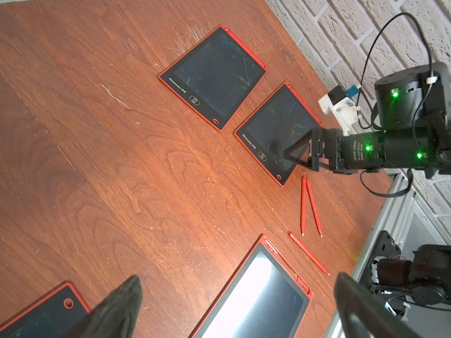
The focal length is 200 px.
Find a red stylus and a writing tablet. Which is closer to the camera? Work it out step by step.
Red stylus: at (292, 235), depth ≈ 37.0 cm
Writing tablet: at (260, 304), depth ≈ 31.3 cm
Comparison: 31.3 < 37.0
Closer to the camera: writing tablet
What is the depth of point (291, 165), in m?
0.416
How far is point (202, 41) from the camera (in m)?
0.406
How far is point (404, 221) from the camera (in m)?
0.522
